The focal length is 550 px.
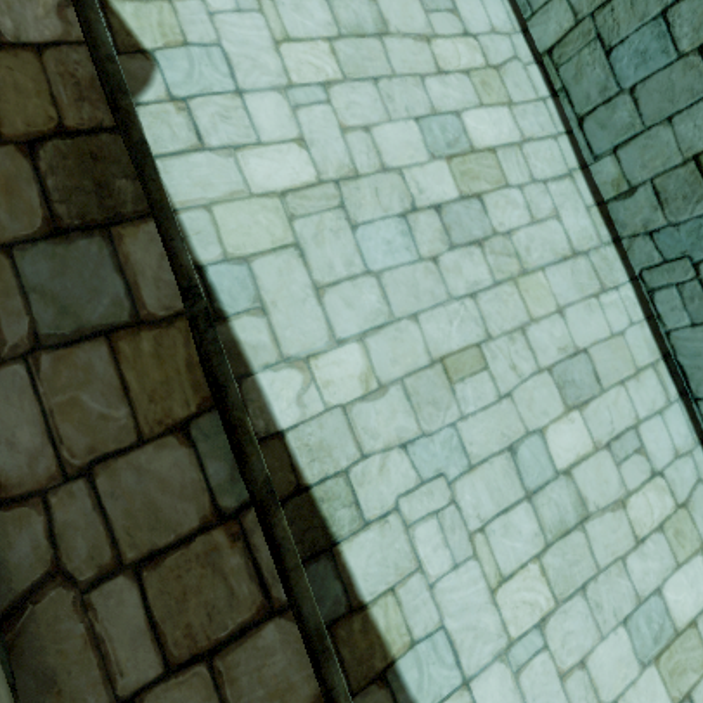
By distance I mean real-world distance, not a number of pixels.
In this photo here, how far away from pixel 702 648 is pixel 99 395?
14.5ft

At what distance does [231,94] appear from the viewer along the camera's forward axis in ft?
10.5

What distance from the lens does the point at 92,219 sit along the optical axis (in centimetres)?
204

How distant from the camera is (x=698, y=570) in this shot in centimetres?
431

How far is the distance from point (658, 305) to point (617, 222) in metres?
0.72

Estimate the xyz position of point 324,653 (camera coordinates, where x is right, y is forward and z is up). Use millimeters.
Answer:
(-109, 2160, -1123)

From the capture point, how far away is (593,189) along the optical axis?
4650 mm

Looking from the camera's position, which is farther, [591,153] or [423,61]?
[591,153]

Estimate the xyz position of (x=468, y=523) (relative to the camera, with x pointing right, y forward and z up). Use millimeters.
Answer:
(685, 3451, -1016)

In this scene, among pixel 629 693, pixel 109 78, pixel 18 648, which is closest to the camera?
pixel 18 648

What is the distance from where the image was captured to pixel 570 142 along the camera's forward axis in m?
4.62

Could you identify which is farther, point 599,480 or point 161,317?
point 599,480

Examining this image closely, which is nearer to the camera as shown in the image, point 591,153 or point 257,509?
point 257,509

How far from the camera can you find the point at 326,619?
294cm

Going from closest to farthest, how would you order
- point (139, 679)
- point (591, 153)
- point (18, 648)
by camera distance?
point (18, 648), point (139, 679), point (591, 153)

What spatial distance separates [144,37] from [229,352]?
190 cm

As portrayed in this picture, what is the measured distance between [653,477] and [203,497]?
3570 mm

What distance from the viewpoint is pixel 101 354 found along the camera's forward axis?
1.98 m

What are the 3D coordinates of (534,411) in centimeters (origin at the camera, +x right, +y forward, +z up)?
(122, 388, -39)

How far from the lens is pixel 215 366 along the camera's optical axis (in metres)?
2.15

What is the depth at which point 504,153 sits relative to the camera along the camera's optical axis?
4229 millimetres

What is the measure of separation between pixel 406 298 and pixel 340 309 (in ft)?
1.60

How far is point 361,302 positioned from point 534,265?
1528 millimetres
